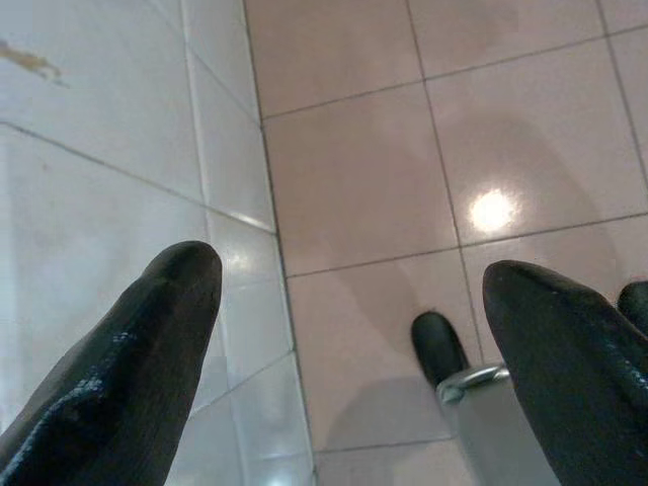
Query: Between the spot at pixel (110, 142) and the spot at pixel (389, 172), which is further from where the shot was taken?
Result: spot at pixel (389, 172)
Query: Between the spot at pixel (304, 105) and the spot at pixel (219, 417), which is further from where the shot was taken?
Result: spot at pixel (304, 105)
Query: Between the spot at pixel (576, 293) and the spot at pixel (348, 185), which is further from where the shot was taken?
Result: spot at pixel (348, 185)
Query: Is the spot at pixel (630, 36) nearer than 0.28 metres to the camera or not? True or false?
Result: False
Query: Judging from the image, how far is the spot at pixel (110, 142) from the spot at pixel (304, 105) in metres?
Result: 0.449
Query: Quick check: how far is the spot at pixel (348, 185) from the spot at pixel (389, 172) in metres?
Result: 0.069
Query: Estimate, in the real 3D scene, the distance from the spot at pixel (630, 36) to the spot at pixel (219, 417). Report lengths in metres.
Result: 0.800
